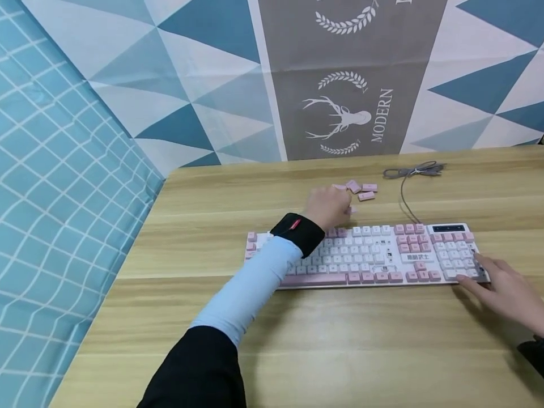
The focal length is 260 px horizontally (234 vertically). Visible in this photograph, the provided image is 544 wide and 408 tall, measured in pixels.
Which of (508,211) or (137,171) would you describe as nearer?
(508,211)

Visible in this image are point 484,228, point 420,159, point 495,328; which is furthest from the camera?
point 420,159

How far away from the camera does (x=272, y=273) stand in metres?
0.354

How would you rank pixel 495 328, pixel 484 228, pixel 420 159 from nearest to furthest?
pixel 495 328 → pixel 484 228 → pixel 420 159

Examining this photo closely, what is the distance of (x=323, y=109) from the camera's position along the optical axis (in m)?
0.575

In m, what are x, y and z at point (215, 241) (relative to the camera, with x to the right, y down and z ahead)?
(-0.119, 0.091, 0.589)

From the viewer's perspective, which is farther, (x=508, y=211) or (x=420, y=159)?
(x=420, y=159)

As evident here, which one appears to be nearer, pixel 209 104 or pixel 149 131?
pixel 209 104

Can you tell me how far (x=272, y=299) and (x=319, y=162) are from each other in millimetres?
405

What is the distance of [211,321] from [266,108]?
19.02 inches

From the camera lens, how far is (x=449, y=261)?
425mm

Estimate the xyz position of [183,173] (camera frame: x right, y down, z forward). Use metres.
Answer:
(-0.242, -0.094, 0.765)

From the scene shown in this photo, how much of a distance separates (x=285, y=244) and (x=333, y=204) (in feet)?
0.399

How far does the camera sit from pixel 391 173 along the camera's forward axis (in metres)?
0.599

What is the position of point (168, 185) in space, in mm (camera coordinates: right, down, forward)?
(-271, -55, 739)

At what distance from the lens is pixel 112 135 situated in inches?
24.70

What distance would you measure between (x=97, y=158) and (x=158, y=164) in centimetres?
17.7

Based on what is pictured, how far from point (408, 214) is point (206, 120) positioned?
0.514 meters

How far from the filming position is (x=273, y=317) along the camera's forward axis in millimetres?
457

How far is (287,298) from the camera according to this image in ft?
1.550

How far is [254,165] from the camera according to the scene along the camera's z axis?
2.430 ft

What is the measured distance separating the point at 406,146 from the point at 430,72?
20.3 centimetres

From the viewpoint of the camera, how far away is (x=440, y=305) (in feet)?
1.324
